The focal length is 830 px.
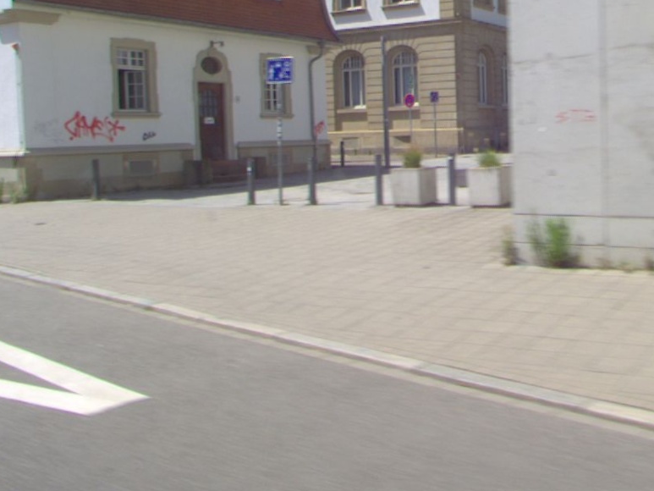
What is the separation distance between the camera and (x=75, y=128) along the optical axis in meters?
21.6

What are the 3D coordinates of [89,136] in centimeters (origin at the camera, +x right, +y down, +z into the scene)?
(-582, -265, 2186)

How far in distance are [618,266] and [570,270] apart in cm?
51

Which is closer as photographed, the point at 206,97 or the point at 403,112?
the point at 206,97

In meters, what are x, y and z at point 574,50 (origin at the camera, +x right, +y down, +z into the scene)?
(2.59, -1.95, 8.30)

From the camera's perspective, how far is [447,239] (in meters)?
11.2

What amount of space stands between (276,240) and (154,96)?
12.4m

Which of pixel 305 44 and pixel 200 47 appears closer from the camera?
pixel 200 47

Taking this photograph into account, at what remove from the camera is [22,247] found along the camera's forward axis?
44.6 ft

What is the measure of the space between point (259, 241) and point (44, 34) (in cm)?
1108

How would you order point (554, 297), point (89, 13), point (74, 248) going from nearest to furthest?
point (554, 297) → point (74, 248) → point (89, 13)

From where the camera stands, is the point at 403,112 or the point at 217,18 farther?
the point at 403,112

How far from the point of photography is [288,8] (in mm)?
27610

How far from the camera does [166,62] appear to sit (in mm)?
23602

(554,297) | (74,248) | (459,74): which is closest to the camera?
(554,297)

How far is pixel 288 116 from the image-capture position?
1087 inches

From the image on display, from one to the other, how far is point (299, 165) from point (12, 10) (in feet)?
34.4

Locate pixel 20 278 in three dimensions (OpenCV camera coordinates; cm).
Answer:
(-375, 35, 1126)

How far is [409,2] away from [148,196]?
29517 mm

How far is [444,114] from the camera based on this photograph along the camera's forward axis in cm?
3764

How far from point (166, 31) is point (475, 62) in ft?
59.9

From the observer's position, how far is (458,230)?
11824 mm

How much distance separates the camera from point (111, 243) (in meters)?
13.3
